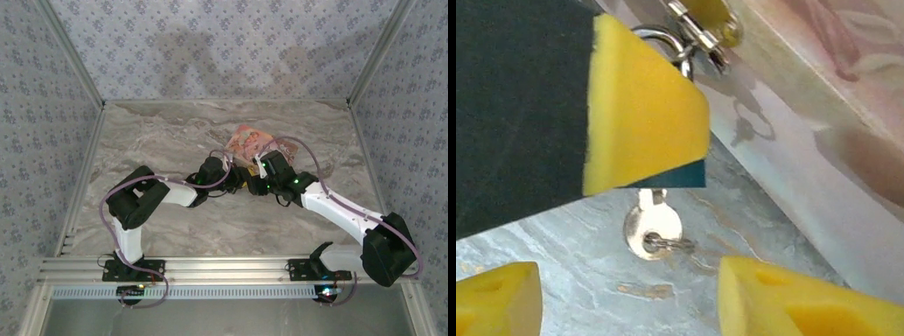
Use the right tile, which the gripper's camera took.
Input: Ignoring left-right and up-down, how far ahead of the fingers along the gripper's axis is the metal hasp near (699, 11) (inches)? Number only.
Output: 1.9
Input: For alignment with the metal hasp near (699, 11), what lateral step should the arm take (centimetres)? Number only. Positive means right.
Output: 1.8
